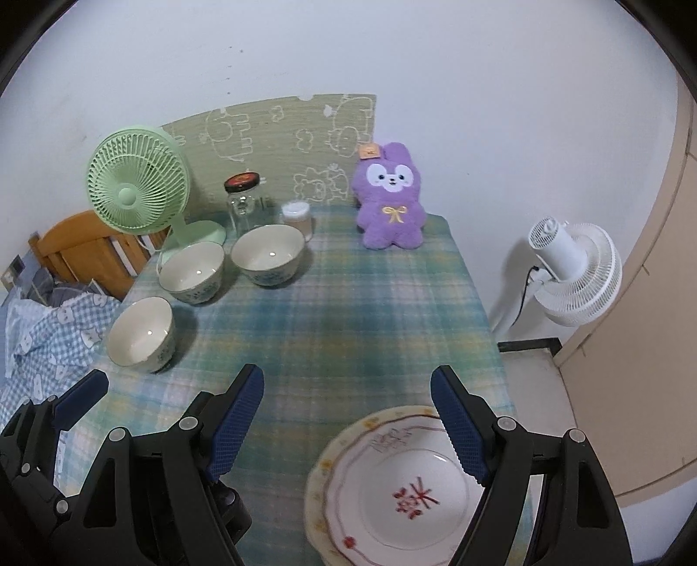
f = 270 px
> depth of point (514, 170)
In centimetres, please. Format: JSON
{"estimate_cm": 51.0}
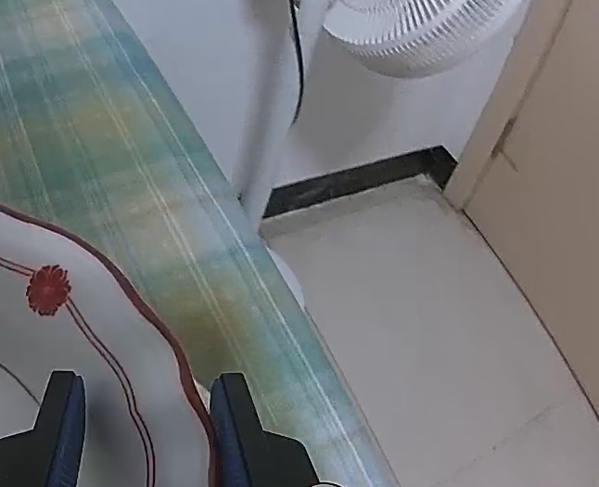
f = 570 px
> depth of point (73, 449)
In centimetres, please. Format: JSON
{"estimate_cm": 9.7}
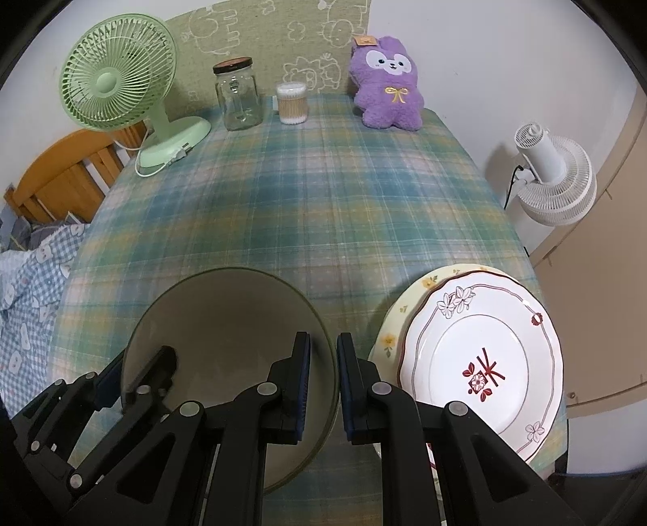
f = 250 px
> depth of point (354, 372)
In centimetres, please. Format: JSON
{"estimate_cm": 8.7}
